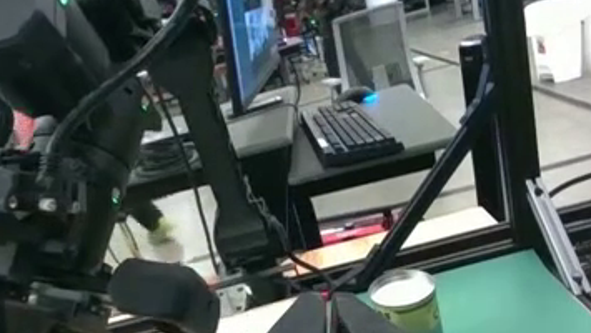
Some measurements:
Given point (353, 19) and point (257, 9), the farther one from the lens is point (353, 19).
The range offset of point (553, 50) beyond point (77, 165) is 414.7 cm.
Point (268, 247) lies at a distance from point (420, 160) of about 48.3 cm.
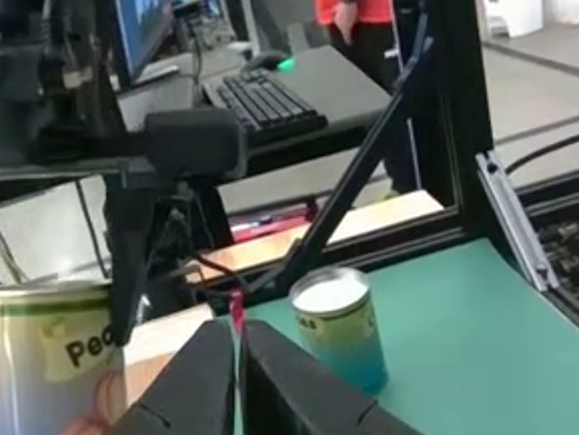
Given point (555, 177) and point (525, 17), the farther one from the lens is point (525, 17).
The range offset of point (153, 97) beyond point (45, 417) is 103.6 cm.
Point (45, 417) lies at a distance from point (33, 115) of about 12.5 cm.
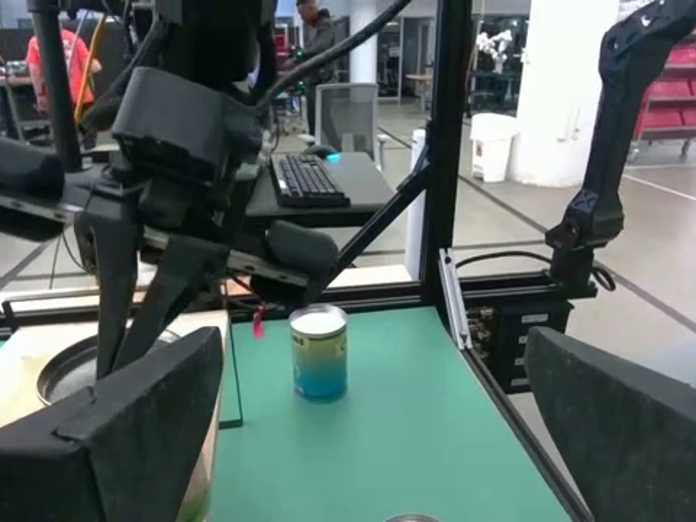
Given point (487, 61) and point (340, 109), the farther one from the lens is point (487, 61).
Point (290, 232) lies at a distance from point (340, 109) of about 351.9 cm.
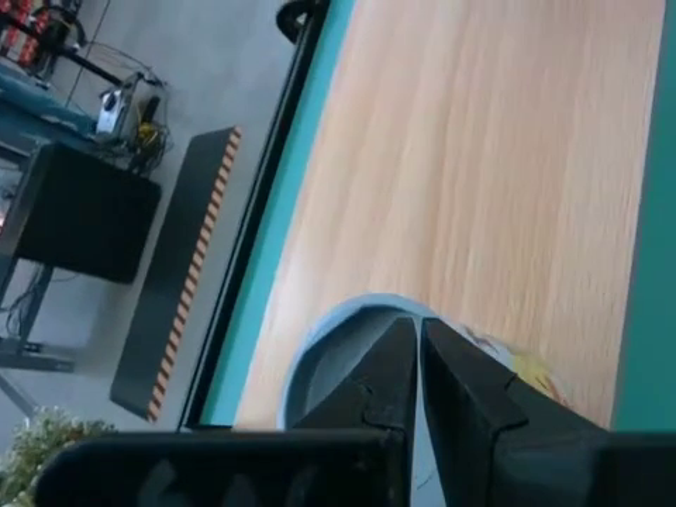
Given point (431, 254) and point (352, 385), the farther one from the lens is point (431, 254).
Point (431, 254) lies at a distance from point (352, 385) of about 15.5 cm.
